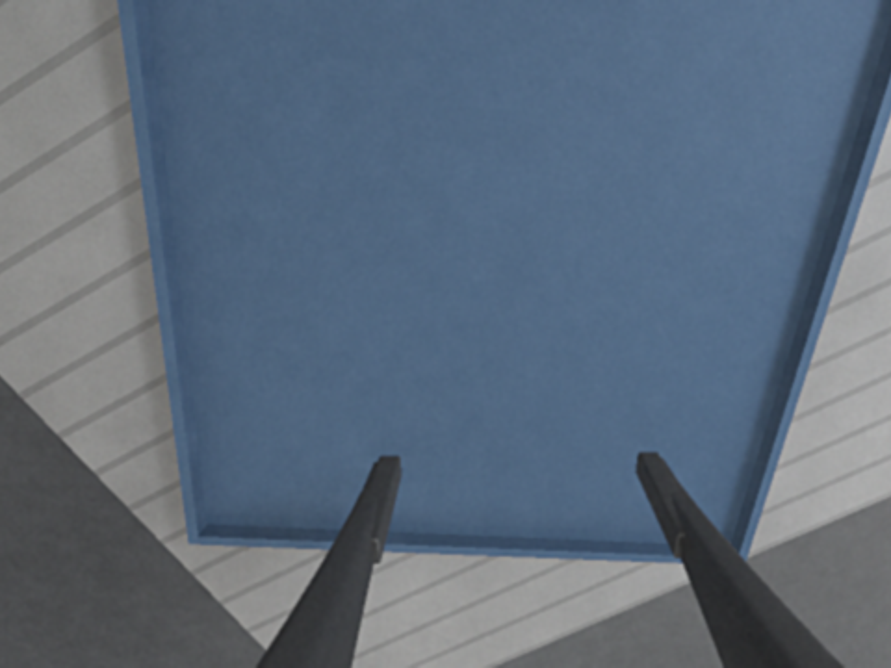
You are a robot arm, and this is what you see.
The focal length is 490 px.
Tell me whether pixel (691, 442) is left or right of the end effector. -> Right.
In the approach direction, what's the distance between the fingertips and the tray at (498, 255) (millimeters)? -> 97 mm.
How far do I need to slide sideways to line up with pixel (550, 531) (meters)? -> Right 0.026 m.
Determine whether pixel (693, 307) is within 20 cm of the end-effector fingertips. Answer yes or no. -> Yes.
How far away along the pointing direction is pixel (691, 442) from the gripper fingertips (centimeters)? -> 9.5 cm.
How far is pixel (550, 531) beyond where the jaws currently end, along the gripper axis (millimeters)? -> 91 mm.
